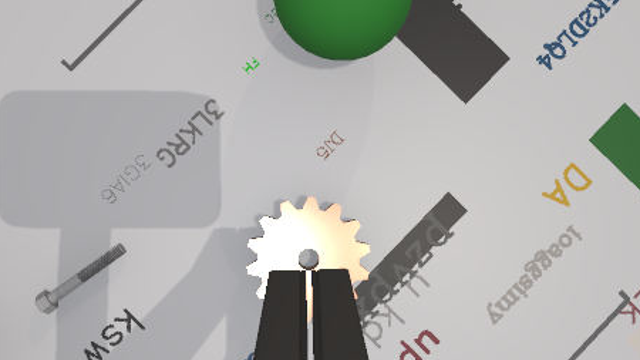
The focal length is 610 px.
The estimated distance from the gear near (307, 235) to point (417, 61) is seven centimetres.
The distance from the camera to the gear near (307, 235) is nineteen centimetres.
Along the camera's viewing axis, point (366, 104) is twenty-one centimetres out.
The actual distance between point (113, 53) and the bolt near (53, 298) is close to eight centimetres.
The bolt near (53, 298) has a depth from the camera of twenty centimetres.
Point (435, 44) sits twenty-one centimetres from the camera.
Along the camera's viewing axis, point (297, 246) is nineteen centimetres out.
